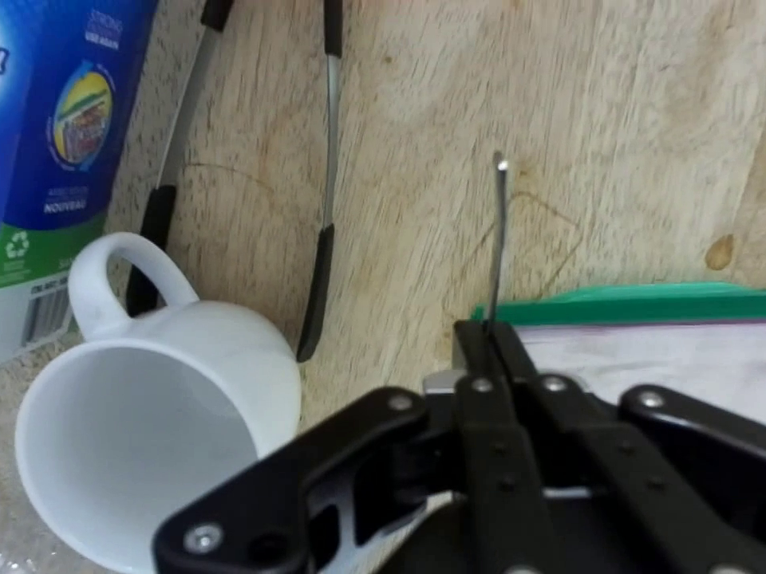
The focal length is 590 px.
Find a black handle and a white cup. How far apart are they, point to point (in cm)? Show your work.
Black handle: pixel (326, 240), depth ≈ 28.9 cm
White cup: pixel (163, 403), depth ≈ 28.6 cm
Gap in the image plane ≈ 11.3 cm
Depth gap = 28.9 - 28.6 = 0.3 cm
Total distance = √(gap in the image plane² + depth gap²) = √(11.3² + 0.3²) = 11.3 cm
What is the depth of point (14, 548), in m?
0.352
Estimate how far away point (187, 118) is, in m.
0.292
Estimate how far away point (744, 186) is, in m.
0.274
